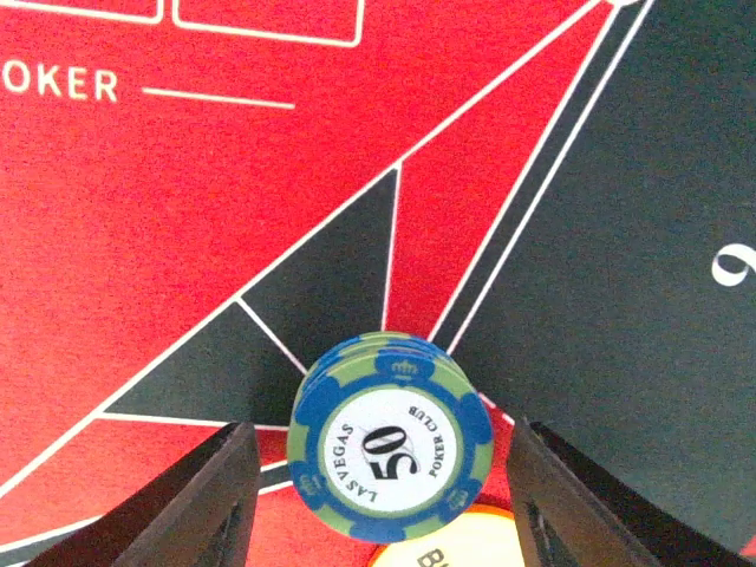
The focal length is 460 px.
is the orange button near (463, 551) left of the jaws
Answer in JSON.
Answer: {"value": false}
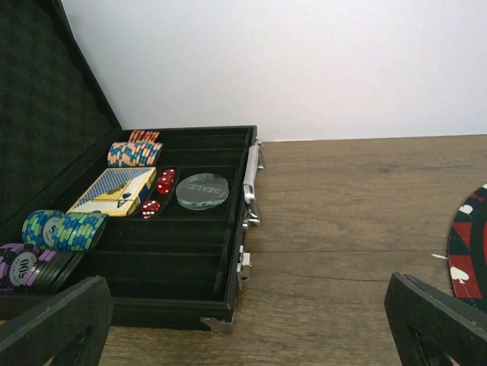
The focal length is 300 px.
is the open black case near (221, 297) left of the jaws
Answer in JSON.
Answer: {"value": true}
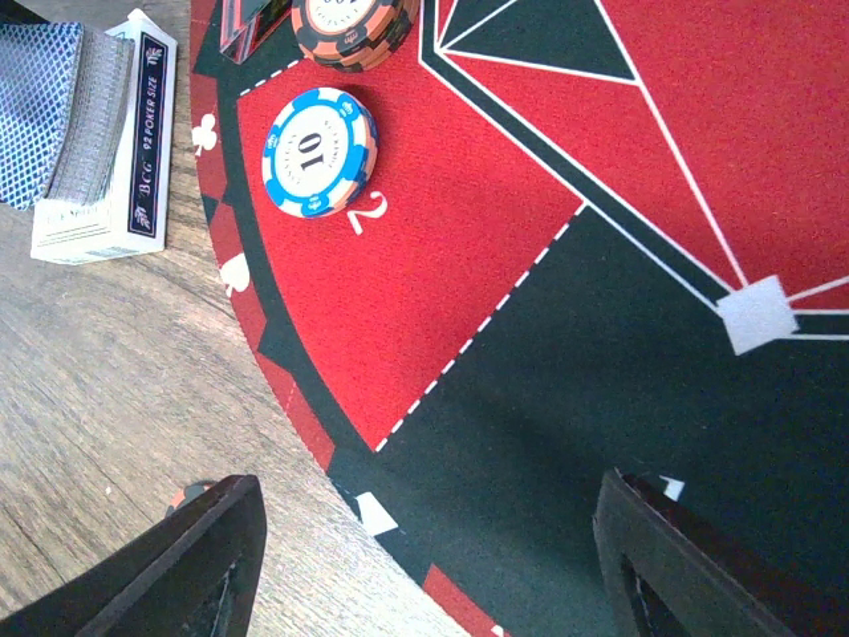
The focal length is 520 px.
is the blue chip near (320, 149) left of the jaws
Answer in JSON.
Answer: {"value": true}
